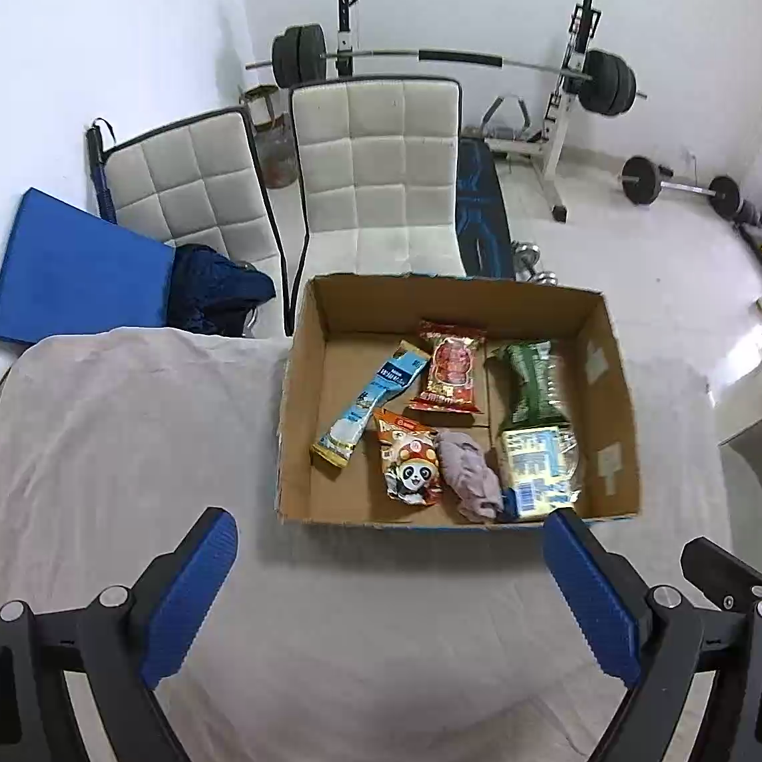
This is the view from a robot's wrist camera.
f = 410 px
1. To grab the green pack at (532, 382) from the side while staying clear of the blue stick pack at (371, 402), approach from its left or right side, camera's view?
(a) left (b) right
(b) right
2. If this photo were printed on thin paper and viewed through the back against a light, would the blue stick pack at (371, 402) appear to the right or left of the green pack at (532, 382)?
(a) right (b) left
(a) right
